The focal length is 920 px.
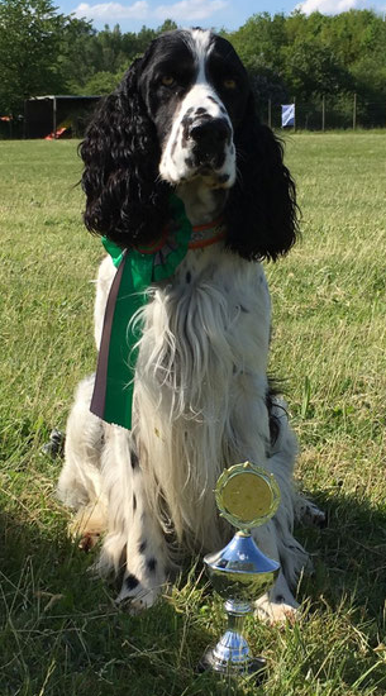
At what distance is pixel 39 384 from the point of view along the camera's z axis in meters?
4.41

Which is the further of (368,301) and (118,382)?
(368,301)

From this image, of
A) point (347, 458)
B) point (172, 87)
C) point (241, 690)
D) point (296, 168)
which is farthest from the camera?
point (296, 168)

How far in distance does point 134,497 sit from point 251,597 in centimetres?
86

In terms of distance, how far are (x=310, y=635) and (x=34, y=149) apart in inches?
1336

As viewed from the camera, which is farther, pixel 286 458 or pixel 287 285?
pixel 287 285

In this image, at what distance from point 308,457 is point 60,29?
70.2 metres

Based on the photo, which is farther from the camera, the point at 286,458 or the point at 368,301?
the point at 368,301

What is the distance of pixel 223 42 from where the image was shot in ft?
9.63

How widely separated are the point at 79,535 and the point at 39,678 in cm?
87

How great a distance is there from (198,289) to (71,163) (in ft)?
73.9

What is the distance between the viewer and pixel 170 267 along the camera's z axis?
9.75 feet

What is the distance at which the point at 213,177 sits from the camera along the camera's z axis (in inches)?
111

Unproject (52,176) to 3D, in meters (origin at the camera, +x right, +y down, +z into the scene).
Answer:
(-2.98, -3.63, 19.48)

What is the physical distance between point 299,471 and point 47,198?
10772mm

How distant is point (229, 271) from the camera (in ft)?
9.96

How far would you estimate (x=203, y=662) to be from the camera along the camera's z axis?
2.48 metres

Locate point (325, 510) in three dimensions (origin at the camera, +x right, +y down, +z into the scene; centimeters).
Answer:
(52, 63, 356)

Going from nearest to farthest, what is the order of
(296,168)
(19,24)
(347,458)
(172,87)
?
(172,87) → (347,458) → (296,168) → (19,24)

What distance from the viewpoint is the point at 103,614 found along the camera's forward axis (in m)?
2.74

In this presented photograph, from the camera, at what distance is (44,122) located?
6153 centimetres

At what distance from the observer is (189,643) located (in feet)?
8.51

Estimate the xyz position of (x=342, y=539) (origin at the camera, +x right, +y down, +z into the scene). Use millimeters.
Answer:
(555, 712, 3384)
